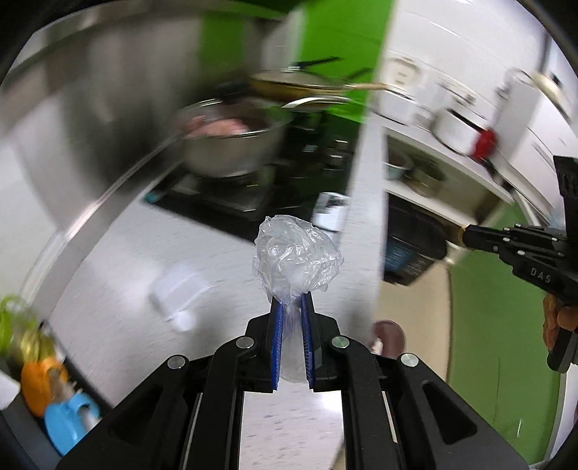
Q: distance camera pixel (x=426, y=315)
Use centimetres.
A: 116.2cm from the camera.
Q: Determine the distance from pixel (x=332, y=228) to pixel (x=420, y=88). Use centimetres.
A: It's about 116.0cm.
Q: Let me know whether pixel (x=332, y=228) is farther from the camera than 70cm. (yes/no)
A: no
Q: Please tell me the depth of pixel (x=427, y=377) as seen from the camera. Use centimetres.
A: Somewhere near 5.6cm.
Q: How far is pixel (x=137, y=290) from where the picture was taken? Use centimetres.
A: Roughly 29.5cm.
